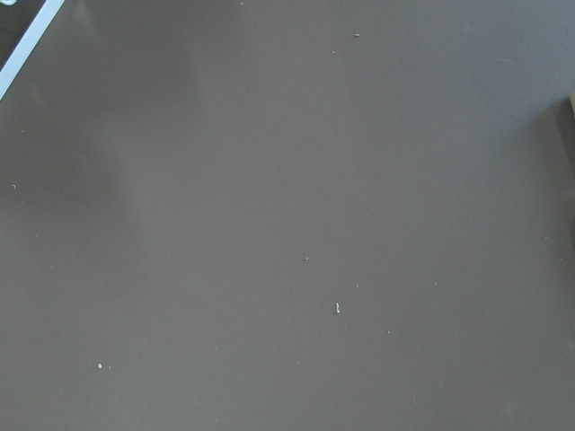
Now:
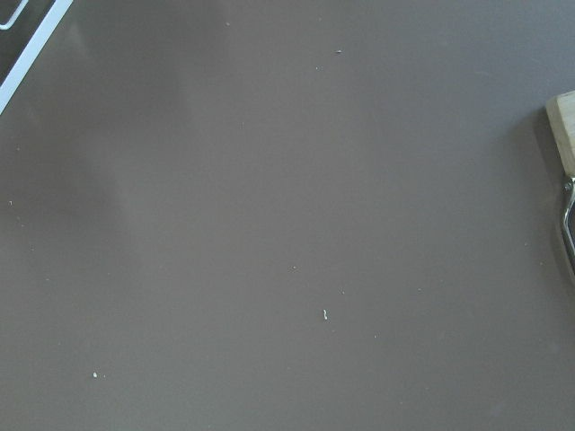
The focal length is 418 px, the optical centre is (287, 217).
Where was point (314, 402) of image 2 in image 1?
[326, 397]
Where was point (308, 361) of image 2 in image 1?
[320, 355]
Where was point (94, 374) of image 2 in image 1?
[99, 365]
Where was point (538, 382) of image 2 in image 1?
[555, 380]
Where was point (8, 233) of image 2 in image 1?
[11, 217]
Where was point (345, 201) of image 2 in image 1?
[361, 191]
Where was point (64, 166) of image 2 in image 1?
[70, 149]
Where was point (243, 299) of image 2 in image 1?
[254, 290]
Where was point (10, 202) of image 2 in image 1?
[13, 186]
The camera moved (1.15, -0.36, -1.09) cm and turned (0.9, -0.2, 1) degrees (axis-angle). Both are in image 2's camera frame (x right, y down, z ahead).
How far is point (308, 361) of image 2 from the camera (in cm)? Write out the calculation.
Same point in image 1: (320, 355)
Lens distortion: small
With the camera's turn undone = (320, 355) rotated by (-0.9, 0.2, -1) degrees = (324, 362)
Disparity in x = 324 - 308 = 16 px
Pixels from centre = 324 - 287 = 37 px
Depth = (focal length · move right - pixels from centre · move ahead) / disparity = (418 · 1.15 - 37 · (-1.09)) / 16 = (480.7 - (-40.33)) / 16 = 521.03 / 16 = 32.6 cm
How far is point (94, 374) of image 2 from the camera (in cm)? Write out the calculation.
Same point in image 1: (99, 365)
Lens distortion: small
With the camera's turn undone = (99, 365) rotated by (-0.9, 0.2, -1) degrees = (102, 375)
Disparity in x = 102 - 94 = 8 px, too small to triangulate
Estimated depth ≈ 32.6 cm
